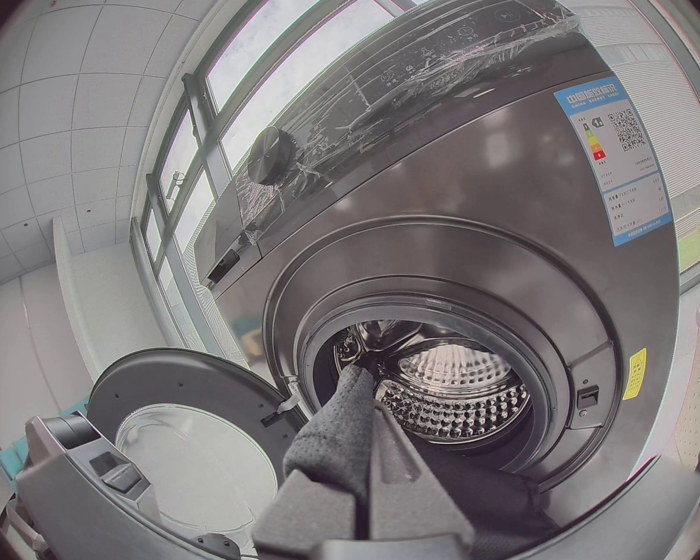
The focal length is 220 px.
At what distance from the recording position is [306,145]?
174 mm

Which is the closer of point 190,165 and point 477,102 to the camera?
point 477,102

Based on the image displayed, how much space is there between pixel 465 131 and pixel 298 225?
0.166m

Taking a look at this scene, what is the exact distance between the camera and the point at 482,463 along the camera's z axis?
8.51 inches

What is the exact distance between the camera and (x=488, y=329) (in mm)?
154

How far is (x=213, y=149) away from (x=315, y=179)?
1820mm

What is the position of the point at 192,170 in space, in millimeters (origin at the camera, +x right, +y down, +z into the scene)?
(-1467, -1025, 1612)

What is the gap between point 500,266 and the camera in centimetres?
13.9

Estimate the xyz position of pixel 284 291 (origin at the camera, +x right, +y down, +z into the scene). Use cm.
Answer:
(-8.2, 1.4, 26.4)

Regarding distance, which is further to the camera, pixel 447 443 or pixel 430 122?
pixel 447 443

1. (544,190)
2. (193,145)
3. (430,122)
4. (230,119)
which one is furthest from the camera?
(193,145)

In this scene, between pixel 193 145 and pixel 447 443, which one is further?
pixel 193 145

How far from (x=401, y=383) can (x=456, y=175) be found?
55.7 cm

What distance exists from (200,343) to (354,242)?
3.057m

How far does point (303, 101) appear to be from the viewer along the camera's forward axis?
17.1cm

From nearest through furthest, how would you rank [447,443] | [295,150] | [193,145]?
[295,150] → [447,443] → [193,145]

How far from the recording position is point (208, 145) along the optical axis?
1341mm

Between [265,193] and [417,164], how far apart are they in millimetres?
156

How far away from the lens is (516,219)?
0.396 ft

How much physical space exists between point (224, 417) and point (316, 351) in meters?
0.196

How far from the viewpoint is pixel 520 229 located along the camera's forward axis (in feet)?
0.398

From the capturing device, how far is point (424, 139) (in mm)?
132

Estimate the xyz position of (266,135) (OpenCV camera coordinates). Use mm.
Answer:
(-85, -147, 187)
